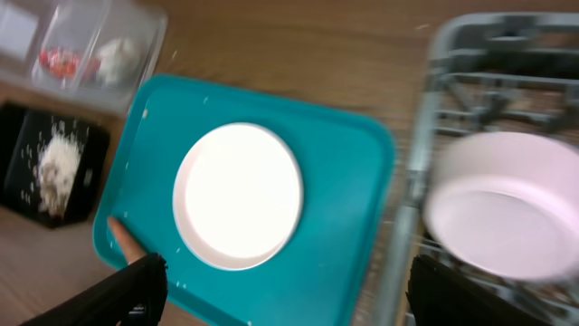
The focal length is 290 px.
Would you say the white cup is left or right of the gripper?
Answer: Right.
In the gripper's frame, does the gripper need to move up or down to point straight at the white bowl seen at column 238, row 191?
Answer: Down.
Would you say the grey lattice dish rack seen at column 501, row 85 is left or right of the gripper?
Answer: Right.
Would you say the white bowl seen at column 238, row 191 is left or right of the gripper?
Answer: Left.
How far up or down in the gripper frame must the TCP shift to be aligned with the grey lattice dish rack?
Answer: Up: 0.018 m.
